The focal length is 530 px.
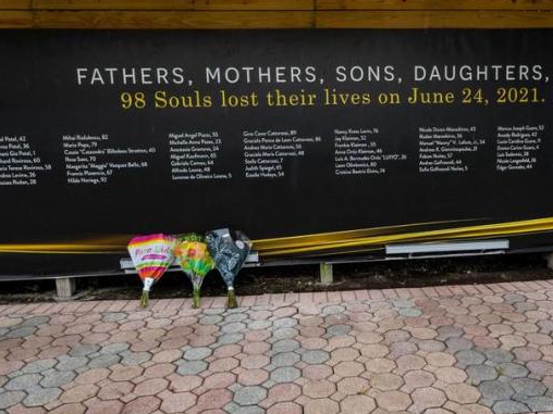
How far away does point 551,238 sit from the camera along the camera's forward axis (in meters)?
5.65

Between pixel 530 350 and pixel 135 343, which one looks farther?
pixel 135 343

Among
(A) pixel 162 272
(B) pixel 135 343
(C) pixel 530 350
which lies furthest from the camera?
(A) pixel 162 272

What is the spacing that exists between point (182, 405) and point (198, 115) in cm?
293

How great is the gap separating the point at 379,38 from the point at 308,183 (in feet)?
5.56

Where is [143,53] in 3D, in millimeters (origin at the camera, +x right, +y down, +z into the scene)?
(-1301, -1540, 5464)

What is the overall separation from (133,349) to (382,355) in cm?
205

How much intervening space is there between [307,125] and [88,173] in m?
2.27

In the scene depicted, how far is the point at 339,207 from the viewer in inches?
224

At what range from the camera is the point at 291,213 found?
5.72 metres

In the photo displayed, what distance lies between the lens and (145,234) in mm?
5799

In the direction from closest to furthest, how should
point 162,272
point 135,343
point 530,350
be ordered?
1. point 530,350
2. point 135,343
3. point 162,272

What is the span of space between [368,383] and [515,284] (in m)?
2.65

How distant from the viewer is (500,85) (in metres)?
5.38

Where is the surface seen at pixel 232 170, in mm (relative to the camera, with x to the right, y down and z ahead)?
(-437, -393, 5643)

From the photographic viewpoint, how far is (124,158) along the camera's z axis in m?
5.66

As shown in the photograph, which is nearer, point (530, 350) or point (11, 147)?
point (530, 350)

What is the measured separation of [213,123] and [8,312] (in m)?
2.71

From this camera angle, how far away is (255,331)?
475 centimetres

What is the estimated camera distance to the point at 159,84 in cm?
550

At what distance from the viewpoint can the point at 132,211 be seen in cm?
577

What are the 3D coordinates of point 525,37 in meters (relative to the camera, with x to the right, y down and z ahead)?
(2.67, -1.83, 5.29)
